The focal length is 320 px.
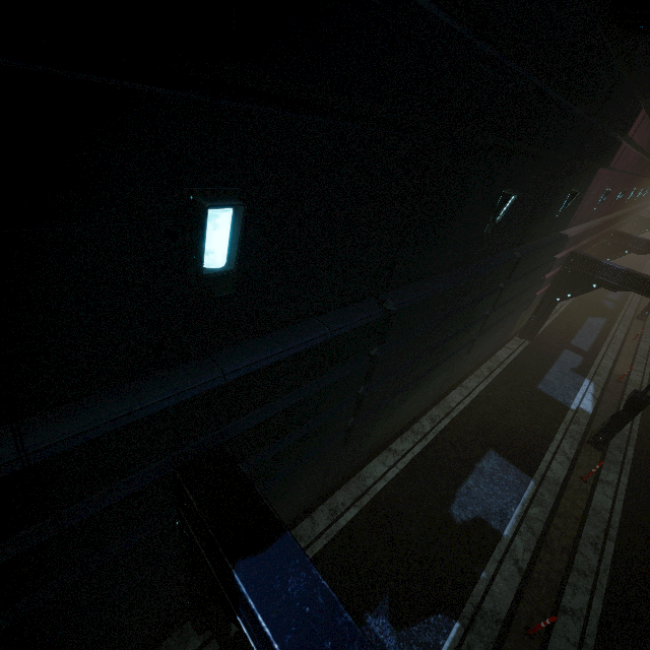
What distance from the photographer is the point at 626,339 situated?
64.9 feet

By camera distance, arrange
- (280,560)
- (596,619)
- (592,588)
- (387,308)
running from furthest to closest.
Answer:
(592,588)
(596,619)
(387,308)
(280,560)

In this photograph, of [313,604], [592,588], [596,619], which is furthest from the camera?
[592,588]

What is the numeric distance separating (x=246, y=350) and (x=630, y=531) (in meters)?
12.4

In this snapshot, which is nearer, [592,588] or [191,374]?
[191,374]

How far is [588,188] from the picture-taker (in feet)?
37.4

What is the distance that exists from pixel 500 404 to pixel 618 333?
1405cm

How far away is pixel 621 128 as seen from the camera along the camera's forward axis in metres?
9.16

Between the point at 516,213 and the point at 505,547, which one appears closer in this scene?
the point at 516,213

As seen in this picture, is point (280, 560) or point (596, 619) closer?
point (280, 560)

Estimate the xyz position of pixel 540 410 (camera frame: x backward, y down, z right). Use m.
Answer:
(-12.84, 3.39, 8.53)

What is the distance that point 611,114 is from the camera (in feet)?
25.5

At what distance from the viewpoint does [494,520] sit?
28.7 feet

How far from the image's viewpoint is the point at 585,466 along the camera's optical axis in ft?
35.6

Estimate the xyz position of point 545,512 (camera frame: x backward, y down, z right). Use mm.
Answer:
(-9250, 5333, 6287)

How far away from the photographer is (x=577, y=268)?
1491cm

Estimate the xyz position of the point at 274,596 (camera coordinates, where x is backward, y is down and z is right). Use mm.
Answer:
(-2623, 2193, -406)

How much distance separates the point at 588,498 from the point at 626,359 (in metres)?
11.9

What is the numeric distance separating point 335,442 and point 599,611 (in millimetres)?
7460

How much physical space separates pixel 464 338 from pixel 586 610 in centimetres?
668

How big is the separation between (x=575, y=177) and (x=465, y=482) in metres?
9.39

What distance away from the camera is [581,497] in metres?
9.84

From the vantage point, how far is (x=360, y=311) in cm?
470
